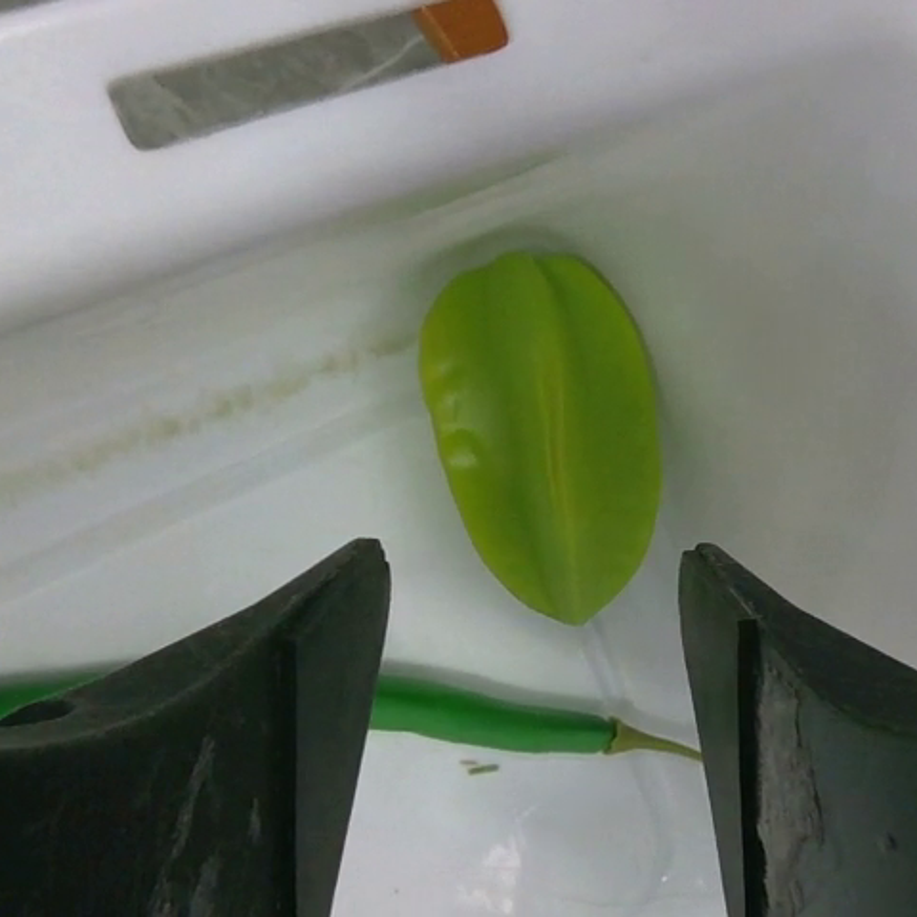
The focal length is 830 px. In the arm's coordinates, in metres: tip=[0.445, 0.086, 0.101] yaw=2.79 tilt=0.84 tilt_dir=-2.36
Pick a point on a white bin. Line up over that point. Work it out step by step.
White bin: at (33, 488)
Where the gripper would land: (404, 484)
Error right in the picture ≈ -0.088 m
Error up in the picture ≈ 0.006 m
Picture right, in the arm's axes = (cos(yaw), sin(yaw)) = (cos(2.79), sin(2.79)) = (-0.939, 0.344)
Picture up, in the arm's axes = (-sin(yaw), cos(yaw)) = (-0.344, -0.939)
Move = error right × picture right + error up × picture up = -0.088 × (-0.939, 0.344) + 0.006 × (-0.344, -0.939) = (0.081, -0.036) m
New position = tip + move = (0.445, 0.086) + (0.081, -0.036) = (0.526, 0.050) m
Distance to move = √(0.081² + (-0.036)²) = 0.089 m
Lined up before the move (within 0.02 m)? 0.089 ≥ 0.02, so no
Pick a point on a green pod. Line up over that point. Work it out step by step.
Green pod: at (533, 362)
Where the gripper would land: (404, 484)
Error right in the picture ≈ 0.020 m
Error up in the picture ≈ 0.034 m
Picture right, in the arm's axes = (cos(yaw), sin(yaw)) = (cos(2.79), sin(2.79)) = (-0.939, 0.344)
Picture up, in the arm's axes = (-sin(yaw), cos(yaw)) = (-0.344, -0.939)
Move = error right × picture right + error up × picture up = 0.020 × (-0.939, 0.344) + 0.034 × (-0.344, -0.939) = (-0.030, -0.025) m
New position = tip + move = (0.445, 0.086) + (-0.030, -0.025) = (0.415, 0.061) m
Distance to move = √((-0.030)² + (-0.025)²) = 0.039 m
Lined up before the move (within 0.02 m)? 0.039 ≥ 0.02, so no
